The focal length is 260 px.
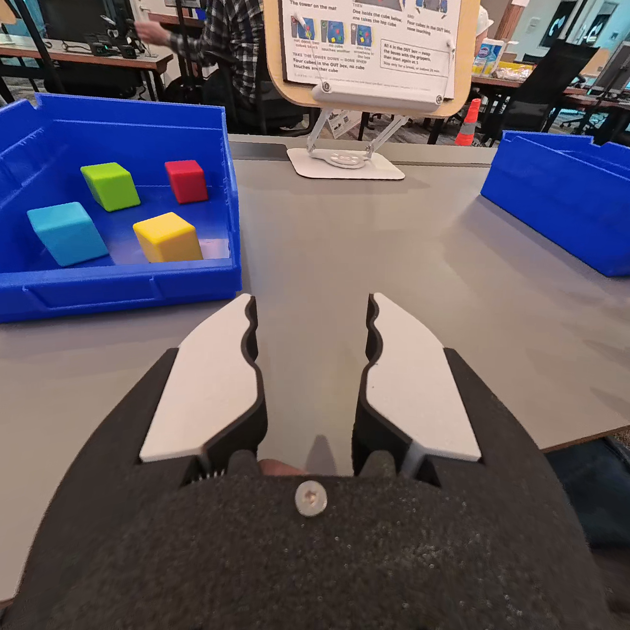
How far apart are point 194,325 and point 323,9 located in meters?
0.459

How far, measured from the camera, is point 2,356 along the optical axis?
193mm

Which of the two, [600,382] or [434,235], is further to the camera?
[434,235]

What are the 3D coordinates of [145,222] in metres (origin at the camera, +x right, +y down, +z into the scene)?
(-0.160, -0.087, 0.250)

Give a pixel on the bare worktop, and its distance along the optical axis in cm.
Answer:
[341, 245], 34.1 cm

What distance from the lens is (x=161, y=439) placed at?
0.063 metres

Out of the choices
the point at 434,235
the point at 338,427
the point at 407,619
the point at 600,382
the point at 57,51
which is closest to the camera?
the point at 407,619

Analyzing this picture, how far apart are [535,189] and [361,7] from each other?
36.7 cm

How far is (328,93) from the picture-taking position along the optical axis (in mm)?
374

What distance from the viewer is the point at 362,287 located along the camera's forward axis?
11.33 inches

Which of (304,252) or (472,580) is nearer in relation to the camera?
(472,580)

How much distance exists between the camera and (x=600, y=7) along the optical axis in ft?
15.709

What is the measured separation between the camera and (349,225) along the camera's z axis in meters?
0.381

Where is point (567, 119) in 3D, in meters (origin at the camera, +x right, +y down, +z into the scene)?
(4.776, -3.702, 4.999)

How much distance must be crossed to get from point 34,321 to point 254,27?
180.5cm

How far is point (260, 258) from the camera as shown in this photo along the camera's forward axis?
306 mm

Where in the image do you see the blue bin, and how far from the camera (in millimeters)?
(119, 292), 199 millimeters

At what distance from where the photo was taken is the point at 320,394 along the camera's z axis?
197mm

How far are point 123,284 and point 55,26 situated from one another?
338.7cm
